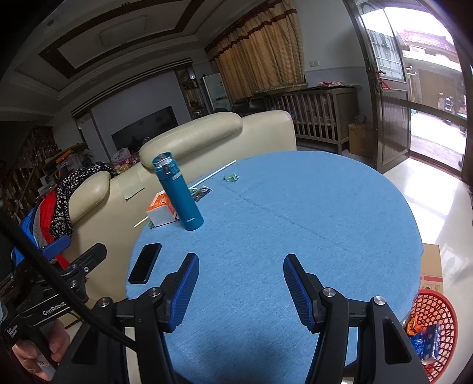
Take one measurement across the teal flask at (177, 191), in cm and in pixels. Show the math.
Actual size ~ 6.0 cm
Edge pixels: (167, 196), (188, 187)
Apparent size = sqrt((188 - 167)**2 + (196 - 187)**2) = 23 px
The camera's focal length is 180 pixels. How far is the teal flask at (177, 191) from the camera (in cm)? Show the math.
Distance from the camera = focal length * actual size / apparent size = 180 * 6.0 / 23 = 47.0 cm
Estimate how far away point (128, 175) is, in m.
0.725
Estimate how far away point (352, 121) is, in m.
1.767
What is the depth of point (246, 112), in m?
3.444
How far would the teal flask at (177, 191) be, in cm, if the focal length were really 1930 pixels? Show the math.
Distance from the camera = focal length * actual size / apparent size = 1930 * 6.0 / 23 = 503.5 cm
